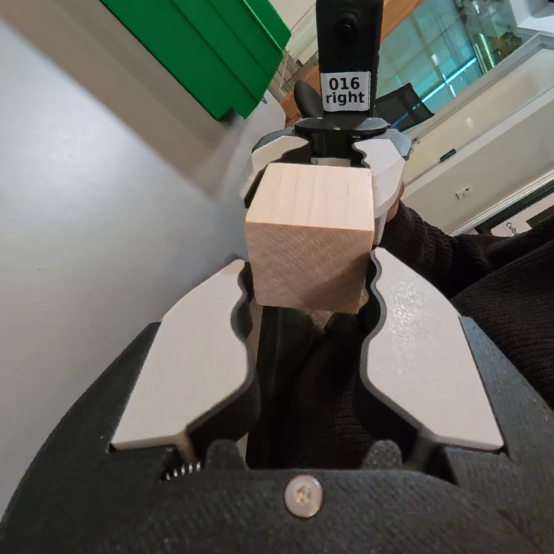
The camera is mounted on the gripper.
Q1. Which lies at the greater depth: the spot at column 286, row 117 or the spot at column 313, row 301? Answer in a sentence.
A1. The spot at column 286, row 117 lies farther out.

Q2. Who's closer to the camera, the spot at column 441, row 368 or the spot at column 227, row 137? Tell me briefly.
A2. Going with the spot at column 441, row 368.

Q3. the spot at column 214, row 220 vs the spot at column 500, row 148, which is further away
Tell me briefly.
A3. the spot at column 500, row 148

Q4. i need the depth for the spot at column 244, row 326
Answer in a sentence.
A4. I'd estimate 10.6 centimetres.

